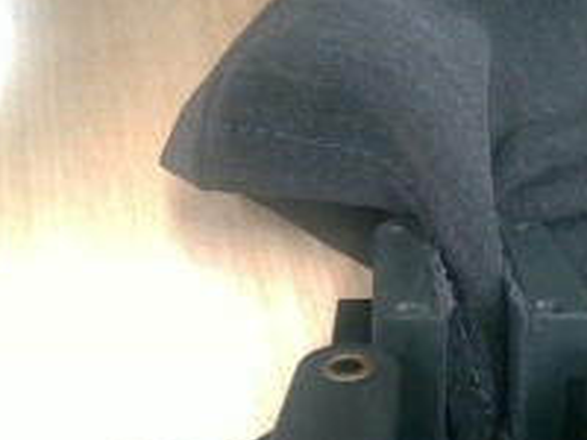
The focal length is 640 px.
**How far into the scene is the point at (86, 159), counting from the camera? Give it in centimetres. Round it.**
About 15 centimetres

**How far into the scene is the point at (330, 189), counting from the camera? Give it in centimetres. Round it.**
About 11 centimetres

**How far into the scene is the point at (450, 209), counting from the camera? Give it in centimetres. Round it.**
About 9 centimetres

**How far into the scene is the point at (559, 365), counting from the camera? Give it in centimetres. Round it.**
About 7 centimetres

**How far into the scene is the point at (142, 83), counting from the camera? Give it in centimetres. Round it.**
About 16 centimetres

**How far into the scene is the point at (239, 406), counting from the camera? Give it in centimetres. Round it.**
About 12 centimetres

